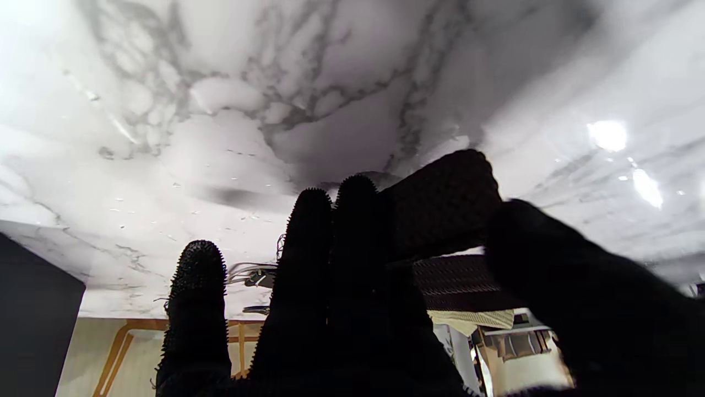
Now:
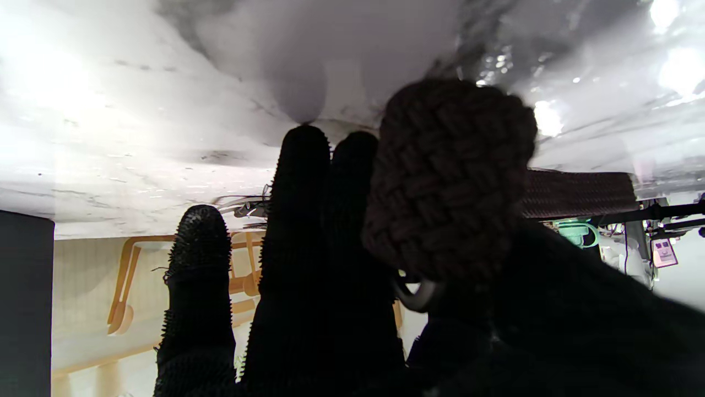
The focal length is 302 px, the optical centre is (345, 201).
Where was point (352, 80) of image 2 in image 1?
[346, 165]
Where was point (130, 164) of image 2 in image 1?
[189, 222]
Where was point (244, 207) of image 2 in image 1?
[256, 273]
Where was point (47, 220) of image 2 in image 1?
[81, 284]
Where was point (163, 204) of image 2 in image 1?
hidden
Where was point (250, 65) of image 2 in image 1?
[293, 154]
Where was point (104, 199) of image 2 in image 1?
[146, 260]
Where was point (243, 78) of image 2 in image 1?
[287, 161]
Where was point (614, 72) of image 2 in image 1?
[498, 163]
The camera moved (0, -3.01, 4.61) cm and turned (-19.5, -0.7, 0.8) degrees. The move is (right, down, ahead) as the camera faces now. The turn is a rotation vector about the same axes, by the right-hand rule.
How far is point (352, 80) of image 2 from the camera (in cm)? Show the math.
In image 1: (346, 165)
Lens distortion: small
Without the rotation = (346, 165) rotated by (19.5, 0.7, -0.8) degrees = (349, 52)
Parallax in y = 52 − 80 = -28 px
Pixels from centre = 52 − 201 = -149 px
Depth = (focal length × move down − pixels from centre × move ahead) ÷ parallax = (302 × (-3.01) − (-149) × 4.61) ÷ (-28) = (-909.02 − (-686.89)) ÷ (-28) = -222.13 ÷ (-28) = 7.9 cm
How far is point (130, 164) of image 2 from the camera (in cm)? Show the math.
In image 1: (189, 222)
Lens distortion: small
Without the rotation = (189, 222) rotated by (19.5, 0.7, -0.8) degrees = (188, 120)
Parallax in x = 188 − 130 = 58 px
Pixels from centre = 188 − 345 = -157 px
Depth = (focal length × move right − pixels from centre × move ahead) ÷ parallax = (302 × 0 − (-157) × 4.61) ÷ 58 = (0 − (-723.77)) ÷ 58 = 723.77 ÷ 58 = 12.5 cm
